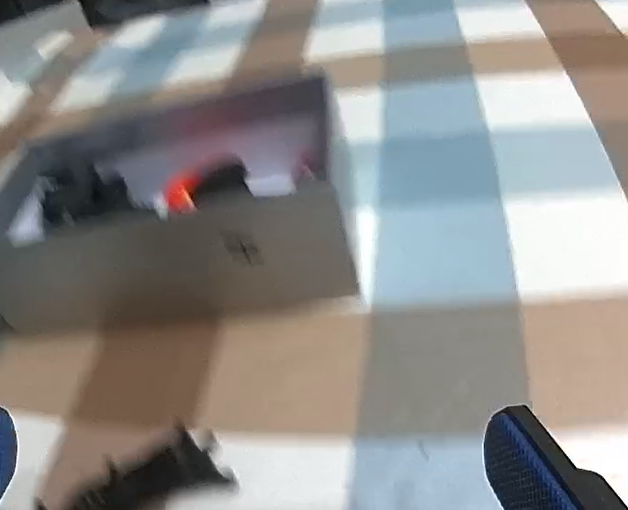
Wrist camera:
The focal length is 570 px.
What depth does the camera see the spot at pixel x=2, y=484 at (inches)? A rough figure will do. roughly 4 inches
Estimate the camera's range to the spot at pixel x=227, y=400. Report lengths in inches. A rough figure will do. roughly 9 inches
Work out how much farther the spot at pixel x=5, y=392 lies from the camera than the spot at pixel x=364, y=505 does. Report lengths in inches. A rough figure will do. roughly 3 inches
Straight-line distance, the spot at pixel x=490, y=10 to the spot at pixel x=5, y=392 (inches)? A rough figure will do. roughly 18 inches
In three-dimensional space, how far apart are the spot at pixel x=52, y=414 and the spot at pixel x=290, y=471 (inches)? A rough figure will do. roughly 5 inches
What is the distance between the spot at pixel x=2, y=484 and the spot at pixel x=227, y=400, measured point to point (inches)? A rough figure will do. roughly 5 inches
